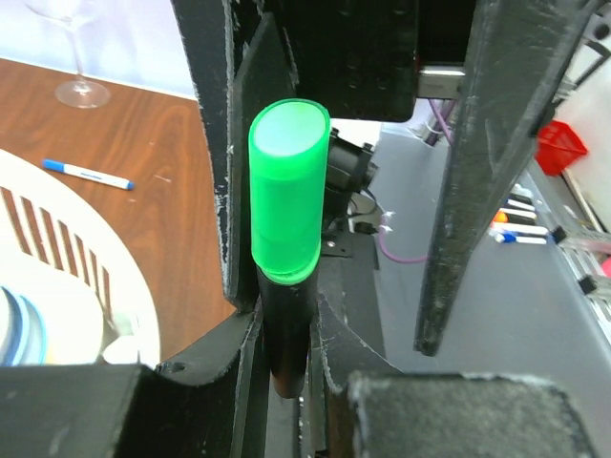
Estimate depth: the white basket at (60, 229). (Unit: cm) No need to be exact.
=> I'd say 35 cm.
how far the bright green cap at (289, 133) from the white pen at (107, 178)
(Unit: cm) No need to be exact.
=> Close to 55 cm.
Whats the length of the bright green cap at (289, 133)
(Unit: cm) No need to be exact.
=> My estimate is 4 cm.
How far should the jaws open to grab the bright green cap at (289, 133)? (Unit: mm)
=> Around 15 mm across.
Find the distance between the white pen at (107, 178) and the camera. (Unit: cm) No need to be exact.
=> I'd estimate 53 cm.
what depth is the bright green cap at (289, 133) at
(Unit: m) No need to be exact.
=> Close to 0.07 m.
